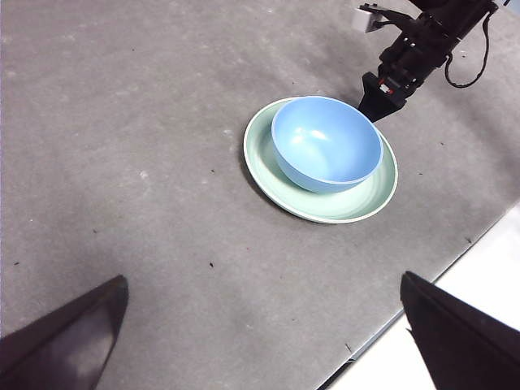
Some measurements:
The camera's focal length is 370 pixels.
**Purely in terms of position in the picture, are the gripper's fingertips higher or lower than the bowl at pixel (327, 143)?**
Lower

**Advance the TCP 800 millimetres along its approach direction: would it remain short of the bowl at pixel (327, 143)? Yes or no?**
No

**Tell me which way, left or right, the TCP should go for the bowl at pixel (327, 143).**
Right

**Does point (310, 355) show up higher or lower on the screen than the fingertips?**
Lower

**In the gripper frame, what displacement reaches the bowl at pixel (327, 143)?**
Right by 81 millimetres, down by 37 millimetres and forward by 384 millimetres

